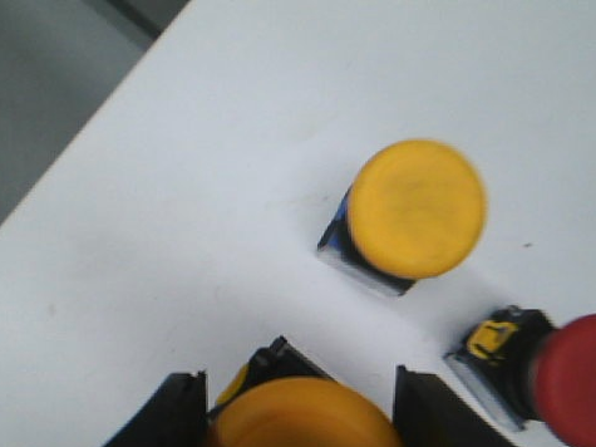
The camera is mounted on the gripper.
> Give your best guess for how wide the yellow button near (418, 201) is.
0.038 m
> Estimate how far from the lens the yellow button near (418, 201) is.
0.164 m
